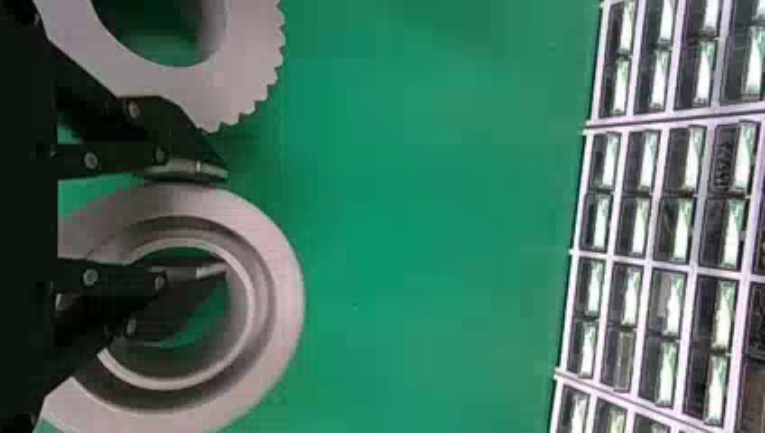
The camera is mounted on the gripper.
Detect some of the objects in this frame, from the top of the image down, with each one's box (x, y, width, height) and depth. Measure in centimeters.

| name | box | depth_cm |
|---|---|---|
| gray gear | [34, 0, 251, 132] | 17.4 |
| white grid tray | [550, 0, 215, 433] | 41.1 |

